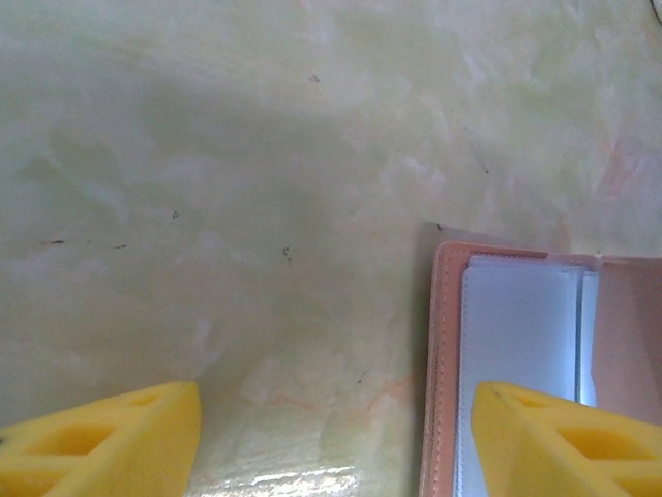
I'm trying to figure out if the card holder at x=517, y=342 or pixel x=307, y=360 is closer to the camera. Which?
(A) the card holder at x=517, y=342
(B) pixel x=307, y=360
(B)
How far is pixel x=110, y=55 from where the picture was taken?
(A) 87 mm
(B) 12 mm
(C) 23 mm
(D) 45 mm
(A)
Less than 78 mm from the camera: is that where pixel x=323, y=440 is?
(A) No
(B) Yes
(A)
Can you measure the card holder at x=517, y=342 to pixel x=358, y=340?
(A) 252 mm
(B) 60 mm
(C) 30 mm
(D) 123 mm
(B)
How far are pixel x=110, y=55 and pixel x=323, y=440 from each other?
(A) 108 mm
(B) 43 mm
(C) 68 mm
(D) 27 mm
(A)
What is the depth value of pixel x=29, y=158?
(A) 151 mm
(B) 80 mm
(B)
What depth does the camera see pixel x=358, y=340 at?
(A) 207 mm
(B) 66 mm
(C) 366 mm
(D) 117 mm
(D)
I'm checking: pixel x=194, y=182 further than 40 mm from the camera?
(A) Yes
(B) No
(A)
